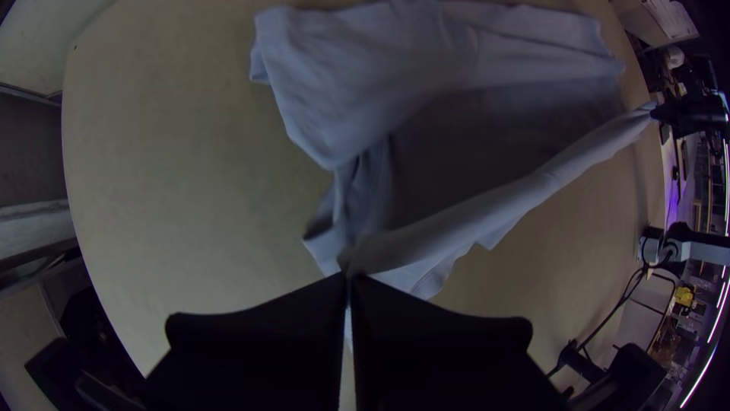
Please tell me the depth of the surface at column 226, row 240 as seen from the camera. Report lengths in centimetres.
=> 21.8 centimetres
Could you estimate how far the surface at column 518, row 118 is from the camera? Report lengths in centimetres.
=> 22.2 centimetres
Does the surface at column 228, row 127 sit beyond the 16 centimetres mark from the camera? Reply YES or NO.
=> YES
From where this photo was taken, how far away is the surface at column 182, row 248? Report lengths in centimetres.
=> 21.5 centimetres
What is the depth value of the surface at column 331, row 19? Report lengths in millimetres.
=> 183 millimetres
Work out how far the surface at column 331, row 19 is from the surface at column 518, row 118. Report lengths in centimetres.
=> 20.9 centimetres
